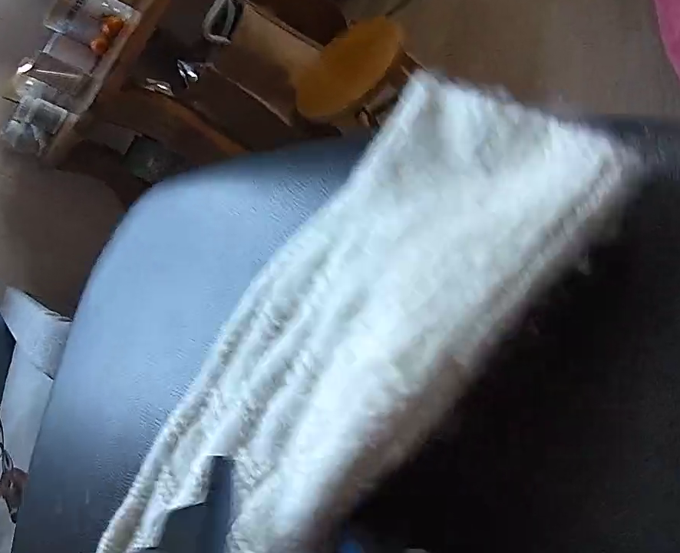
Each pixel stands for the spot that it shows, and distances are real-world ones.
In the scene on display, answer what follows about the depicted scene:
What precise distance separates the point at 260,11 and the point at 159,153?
437mm

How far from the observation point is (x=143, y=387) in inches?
8.77

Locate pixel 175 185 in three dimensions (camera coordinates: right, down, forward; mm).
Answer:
(-107, -63, 299)

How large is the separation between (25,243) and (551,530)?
1.201 meters

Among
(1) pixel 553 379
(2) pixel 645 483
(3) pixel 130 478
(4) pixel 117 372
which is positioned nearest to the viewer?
(2) pixel 645 483

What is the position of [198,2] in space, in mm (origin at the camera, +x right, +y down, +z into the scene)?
(-259, -567, 816)

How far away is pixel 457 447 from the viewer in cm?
10.7

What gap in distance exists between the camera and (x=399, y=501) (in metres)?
0.110

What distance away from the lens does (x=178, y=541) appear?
76 millimetres

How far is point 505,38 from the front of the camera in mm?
850

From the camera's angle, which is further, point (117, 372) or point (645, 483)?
point (117, 372)

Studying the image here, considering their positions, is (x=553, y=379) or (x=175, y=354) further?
(x=175, y=354)

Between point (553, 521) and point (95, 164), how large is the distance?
1.194m

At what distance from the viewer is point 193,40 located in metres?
0.805

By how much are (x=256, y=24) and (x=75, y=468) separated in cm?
79.0

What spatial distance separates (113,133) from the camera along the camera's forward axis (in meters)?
1.038

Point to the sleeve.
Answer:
(352, 345)

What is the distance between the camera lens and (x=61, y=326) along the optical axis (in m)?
0.448
